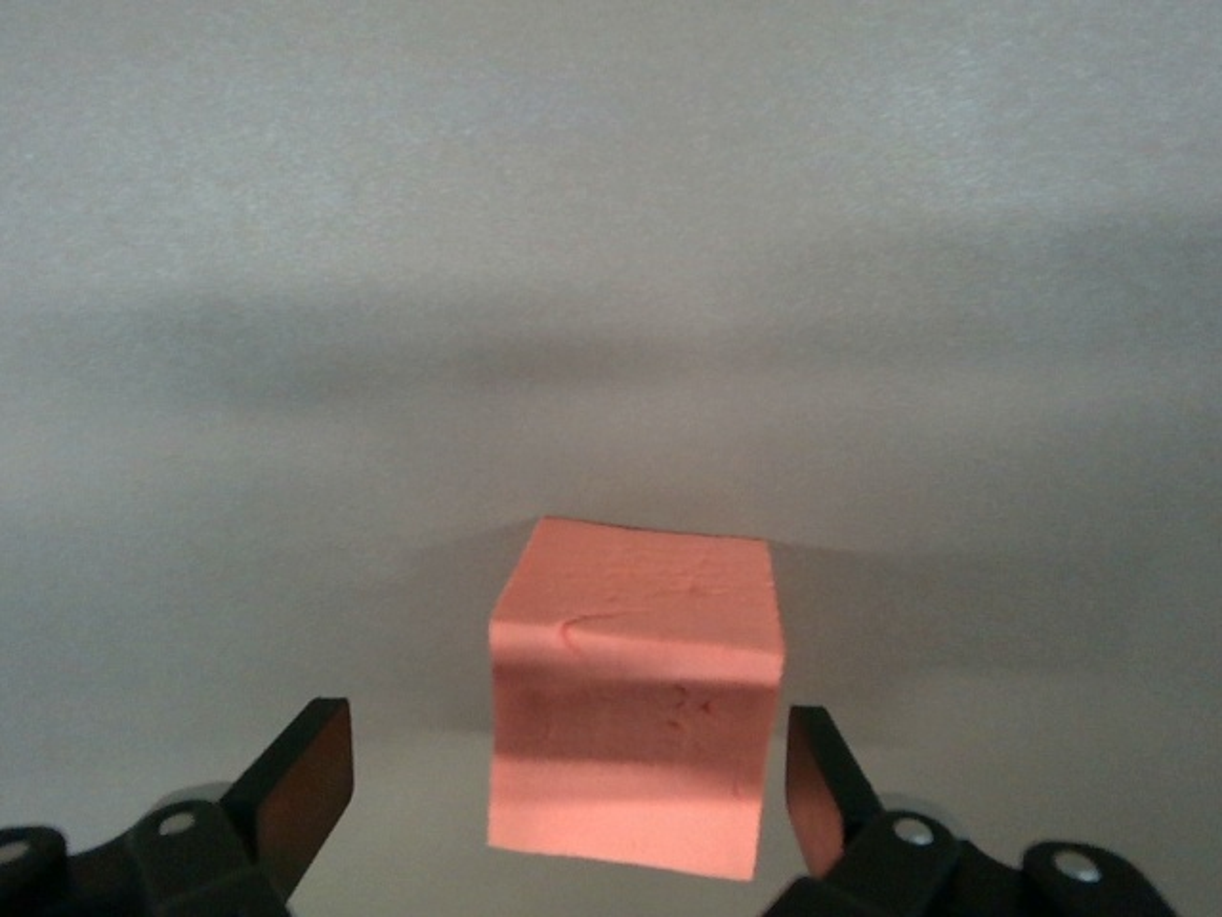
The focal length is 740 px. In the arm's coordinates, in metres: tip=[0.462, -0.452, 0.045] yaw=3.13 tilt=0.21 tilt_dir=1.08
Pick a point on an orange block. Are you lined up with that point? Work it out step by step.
Orange block: pixel (636, 698)
Spot straight below the gripper: (570, 746)
Offset right in the picture ≈ 0.016 m
Offset up in the picture ≈ 0.017 m
Picture right, in the arm's axes = (cos(yaw), sin(yaw)) = (cos(3.13), sin(3.13)) = (-1.000, 0.012)
Picture up, in the arm's axes = (-sin(yaw), cos(yaw)) = (-0.012, -1.000)
Move = offset right · picture right + offset up · picture up = 0.016 · (-1.000, 0.012) + 0.017 · (-0.012, -1.000) = (-0.016, -0.017) m
Target = tip + move = (0.462, -0.452) + (-0.016, -0.017) = (0.446, -0.469) m
Distance to move = √((-0.016)² + (-0.017)²) = 0.023 m
Lined up (within 0.02 m)? 0.023 ≥ 0.02, so no
